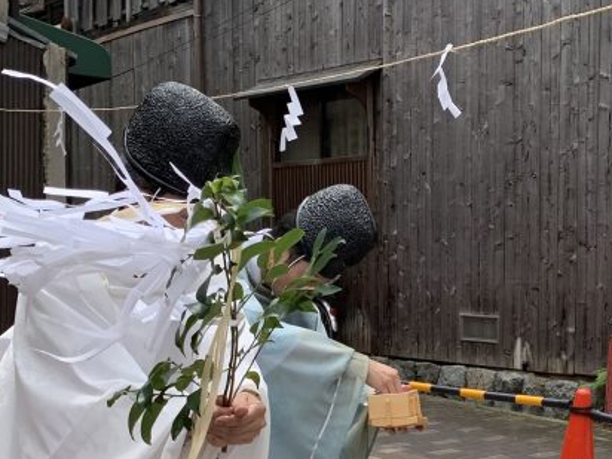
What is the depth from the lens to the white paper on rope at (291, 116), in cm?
510.0
